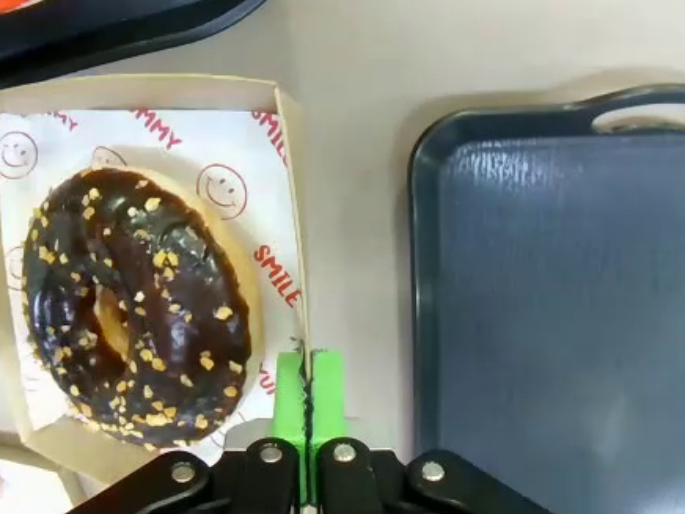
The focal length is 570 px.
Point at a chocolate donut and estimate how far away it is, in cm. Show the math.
Position in the image: (142, 291)
Endpoints: (56, 189), (224, 419)
Size in pixels = √((224 − 56)² + (419 − 189)²) = 285 px
True size ≈ 9.1 cm
Depth = focal length × true size ÷ size in pixels = 570 × 9.1 ÷ 285 = 18.2 cm
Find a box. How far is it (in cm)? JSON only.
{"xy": [65, 440], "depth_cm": 20.9}
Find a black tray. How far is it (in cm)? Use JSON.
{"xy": [605, 279], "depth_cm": 30.4}
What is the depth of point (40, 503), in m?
0.42
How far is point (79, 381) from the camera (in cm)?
18.2
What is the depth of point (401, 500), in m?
0.10
